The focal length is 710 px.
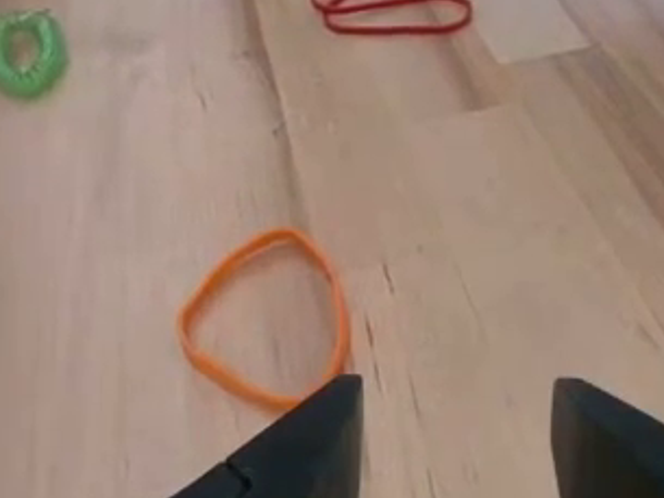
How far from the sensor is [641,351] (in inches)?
7.61

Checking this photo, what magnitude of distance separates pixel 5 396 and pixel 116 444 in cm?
4.2

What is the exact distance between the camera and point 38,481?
197mm

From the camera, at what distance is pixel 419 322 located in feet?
0.698

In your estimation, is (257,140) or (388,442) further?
(257,140)

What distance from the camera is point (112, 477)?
19.4cm

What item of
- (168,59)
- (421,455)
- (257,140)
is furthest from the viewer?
(168,59)

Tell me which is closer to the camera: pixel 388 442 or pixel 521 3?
pixel 388 442

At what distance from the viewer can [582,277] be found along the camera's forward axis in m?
0.214

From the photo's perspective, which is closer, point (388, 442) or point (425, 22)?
point (388, 442)

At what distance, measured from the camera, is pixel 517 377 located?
0.637 ft

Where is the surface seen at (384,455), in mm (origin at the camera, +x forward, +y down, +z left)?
(185, 55, -14)

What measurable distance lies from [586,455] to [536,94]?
0.720ft

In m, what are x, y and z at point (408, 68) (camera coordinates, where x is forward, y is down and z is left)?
(0.304, -0.077, -0.033)

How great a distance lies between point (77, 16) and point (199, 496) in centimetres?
35.5

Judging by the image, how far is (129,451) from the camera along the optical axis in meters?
0.199

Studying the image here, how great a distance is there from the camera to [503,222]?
0.772 feet

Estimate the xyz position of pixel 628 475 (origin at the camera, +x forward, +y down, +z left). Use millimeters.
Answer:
(72, 25, -32)

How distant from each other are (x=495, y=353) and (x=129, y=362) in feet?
0.362

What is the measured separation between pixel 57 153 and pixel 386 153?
134 mm

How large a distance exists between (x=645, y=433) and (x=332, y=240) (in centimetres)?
16.9

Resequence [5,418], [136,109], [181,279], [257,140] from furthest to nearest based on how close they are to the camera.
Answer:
[136,109] > [257,140] > [181,279] > [5,418]

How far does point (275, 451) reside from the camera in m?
0.078
